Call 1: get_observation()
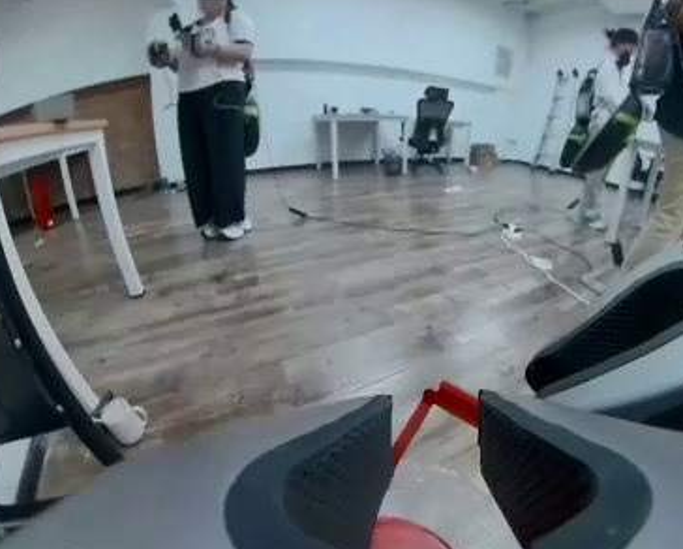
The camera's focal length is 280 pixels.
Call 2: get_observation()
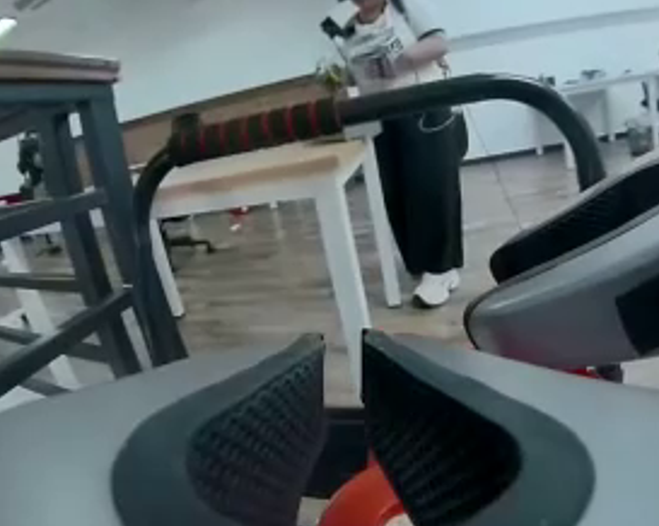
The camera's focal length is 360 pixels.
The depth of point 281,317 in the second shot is 179 cm.
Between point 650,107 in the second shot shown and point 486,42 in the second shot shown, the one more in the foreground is point 650,107 in the second shot shown.
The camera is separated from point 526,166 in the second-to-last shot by 469 cm.
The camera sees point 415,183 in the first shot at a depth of 311 cm.
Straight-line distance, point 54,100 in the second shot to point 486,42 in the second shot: 432 cm.
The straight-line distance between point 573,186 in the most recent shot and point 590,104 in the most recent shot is 192 cm.
